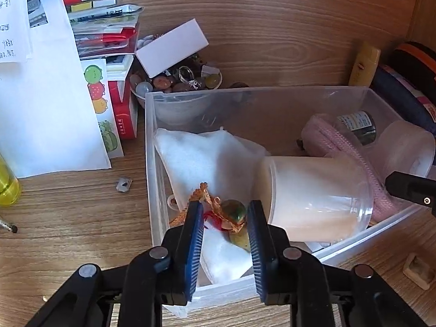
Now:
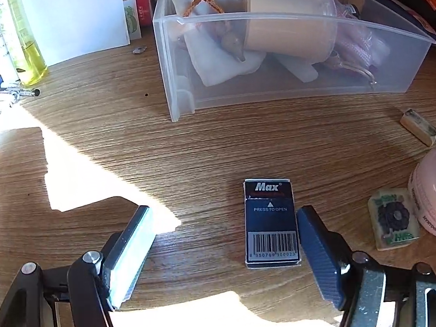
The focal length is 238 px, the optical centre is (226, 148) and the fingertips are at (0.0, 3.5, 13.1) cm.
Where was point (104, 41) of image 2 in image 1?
[80, 162]
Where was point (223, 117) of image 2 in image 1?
[233, 311]
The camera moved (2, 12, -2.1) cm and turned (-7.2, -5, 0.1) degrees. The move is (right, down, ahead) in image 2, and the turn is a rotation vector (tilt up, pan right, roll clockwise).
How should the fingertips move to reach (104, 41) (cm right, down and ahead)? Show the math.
Match in image 1: (80, 162)
Lens distortion: too large to triangulate
Estimated depth ≈ 24.5 cm
Right of the camera ≈ -15.2 cm
Down from the camera ≈ -13.3 cm
Offset = (right, down, depth) - fingertips = (-15.2, -13.3, 24.5) - (0.0, 3.5, 13.1) = (-15.2, -16.8, 11.4) cm
Is that point where the fingertips would close? no
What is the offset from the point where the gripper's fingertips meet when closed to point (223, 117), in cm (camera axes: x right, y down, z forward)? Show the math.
Match in image 1: (233, 311)
Lens distortion: too large to triangulate
Estimated depth ≈ 17.2 cm
Right of the camera = (x - centre x) * depth / focal length = (223 - 226) * 17.2 / 238 = -0.2 cm
Down from the camera = (y - centre y) * depth / focal length = (117 - 148) * 17.2 / 238 = -2.2 cm
Offset = (right, down, depth) - fingertips = (-0.2, -2.2, 17.2) - (0.0, 3.5, 13.1) = (-0.2, -5.7, 4.1) cm
Is that point where the fingertips would close? no
